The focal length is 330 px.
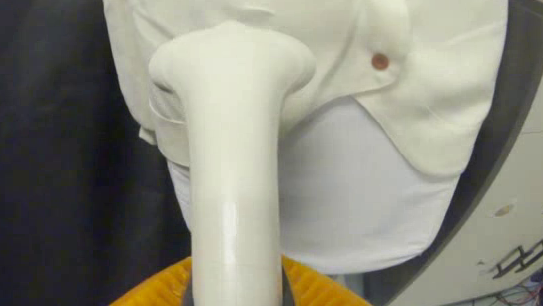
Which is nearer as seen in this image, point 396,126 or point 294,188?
point 396,126

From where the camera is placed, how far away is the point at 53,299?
17.71 inches

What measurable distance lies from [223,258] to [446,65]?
0.27 metres

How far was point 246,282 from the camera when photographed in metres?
0.10

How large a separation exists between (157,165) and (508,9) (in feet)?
1.93

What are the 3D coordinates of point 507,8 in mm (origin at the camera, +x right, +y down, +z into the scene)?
(231, -149, 221)

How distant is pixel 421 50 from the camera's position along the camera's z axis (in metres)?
0.26

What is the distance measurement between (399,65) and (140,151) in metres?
0.44

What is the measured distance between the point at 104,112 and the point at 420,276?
66.7 cm

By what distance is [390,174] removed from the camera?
336mm

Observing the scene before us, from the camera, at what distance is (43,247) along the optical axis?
42.6cm

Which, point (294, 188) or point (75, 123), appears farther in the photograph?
point (75, 123)

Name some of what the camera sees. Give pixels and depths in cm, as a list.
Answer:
- steamer handle (232,254): 10.7 cm

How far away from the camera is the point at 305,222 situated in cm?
39.0

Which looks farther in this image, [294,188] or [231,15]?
[294,188]

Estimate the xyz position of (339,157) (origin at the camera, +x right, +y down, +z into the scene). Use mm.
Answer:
(70, 6, 331)

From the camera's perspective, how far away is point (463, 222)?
41.8 centimetres

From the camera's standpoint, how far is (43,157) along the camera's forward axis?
15.63 inches
